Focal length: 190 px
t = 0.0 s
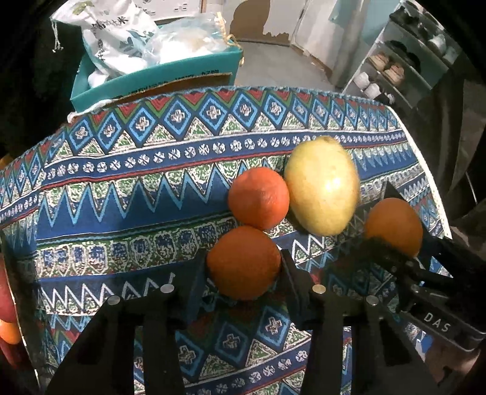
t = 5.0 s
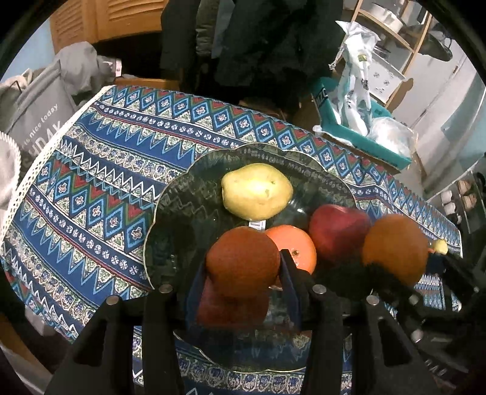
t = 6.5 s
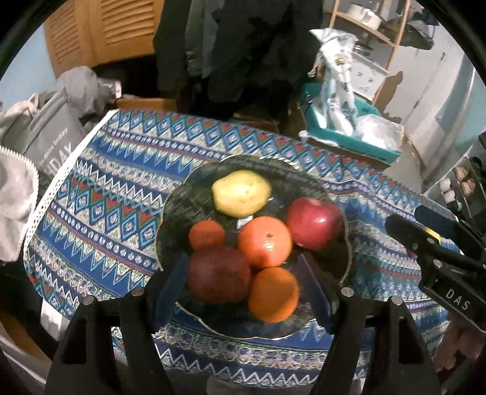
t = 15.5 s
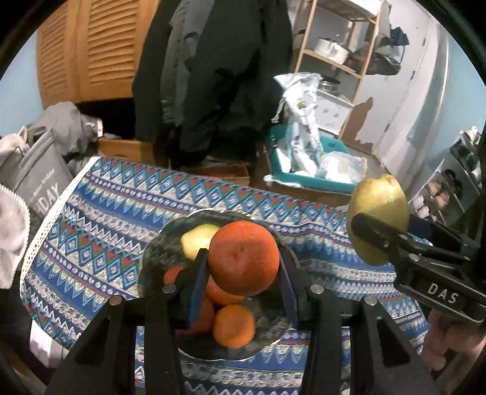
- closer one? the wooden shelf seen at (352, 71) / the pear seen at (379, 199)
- the pear
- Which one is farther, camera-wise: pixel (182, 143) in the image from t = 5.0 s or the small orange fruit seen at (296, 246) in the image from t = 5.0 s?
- pixel (182, 143) in the image from t = 5.0 s
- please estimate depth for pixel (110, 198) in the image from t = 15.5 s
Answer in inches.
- 13.1 in
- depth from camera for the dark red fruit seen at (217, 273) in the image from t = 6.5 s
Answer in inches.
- 6.7 in
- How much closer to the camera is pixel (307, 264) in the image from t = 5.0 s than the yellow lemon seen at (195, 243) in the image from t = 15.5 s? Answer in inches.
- 4.4 in
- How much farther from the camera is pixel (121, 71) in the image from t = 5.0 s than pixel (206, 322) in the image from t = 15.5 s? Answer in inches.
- 12.2 in
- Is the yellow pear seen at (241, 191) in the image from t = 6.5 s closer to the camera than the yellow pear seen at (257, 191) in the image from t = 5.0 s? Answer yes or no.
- no
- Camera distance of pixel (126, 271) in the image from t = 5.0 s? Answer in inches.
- 6.7 in
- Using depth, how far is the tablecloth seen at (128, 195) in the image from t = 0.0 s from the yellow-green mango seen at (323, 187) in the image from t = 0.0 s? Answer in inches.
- 6.0 in
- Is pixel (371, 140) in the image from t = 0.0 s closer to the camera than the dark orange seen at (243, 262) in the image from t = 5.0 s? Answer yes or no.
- no
